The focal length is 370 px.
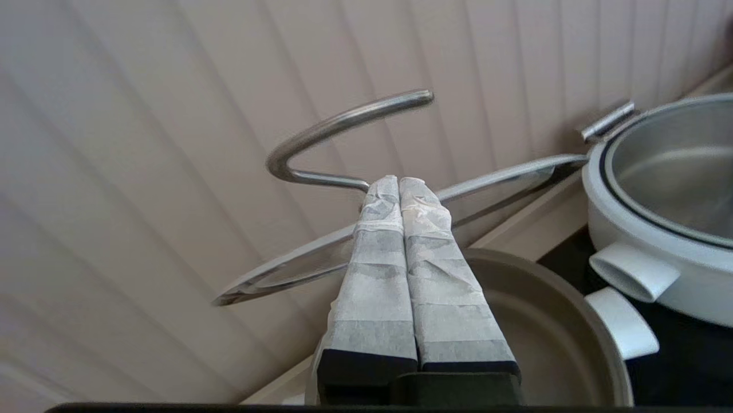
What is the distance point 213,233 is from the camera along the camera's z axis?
1.460 feet

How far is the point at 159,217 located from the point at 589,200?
1.760ft

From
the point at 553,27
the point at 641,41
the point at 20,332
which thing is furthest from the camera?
the point at 641,41

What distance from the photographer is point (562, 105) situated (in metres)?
0.602

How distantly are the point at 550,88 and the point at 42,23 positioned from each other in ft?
2.004

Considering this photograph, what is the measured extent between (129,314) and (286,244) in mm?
200

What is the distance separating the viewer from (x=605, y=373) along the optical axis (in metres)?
0.355

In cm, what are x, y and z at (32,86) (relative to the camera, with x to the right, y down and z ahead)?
(-28.5, -10.6, 31.6)

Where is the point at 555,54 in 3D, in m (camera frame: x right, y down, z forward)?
(0.276, -0.231, 0.549)

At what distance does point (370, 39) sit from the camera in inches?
16.67

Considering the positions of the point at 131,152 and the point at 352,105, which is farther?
the point at 352,105

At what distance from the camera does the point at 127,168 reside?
1.226 feet

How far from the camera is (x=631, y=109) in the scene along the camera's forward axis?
585mm

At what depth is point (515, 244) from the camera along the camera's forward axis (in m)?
0.615

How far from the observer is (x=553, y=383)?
427 millimetres

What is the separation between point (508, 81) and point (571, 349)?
36.1 cm

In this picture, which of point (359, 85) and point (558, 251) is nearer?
point (359, 85)

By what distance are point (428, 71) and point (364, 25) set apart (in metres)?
0.103

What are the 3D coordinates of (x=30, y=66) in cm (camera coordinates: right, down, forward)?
(-28.2, -12.1, 31.0)

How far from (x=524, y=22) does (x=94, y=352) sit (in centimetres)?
68.6

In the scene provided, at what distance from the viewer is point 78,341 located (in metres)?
0.428

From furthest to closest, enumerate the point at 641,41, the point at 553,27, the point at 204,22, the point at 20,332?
the point at 641,41
the point at 553,27
the point at 20,332
the point at 204,22

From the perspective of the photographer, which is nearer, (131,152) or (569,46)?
(131,152)
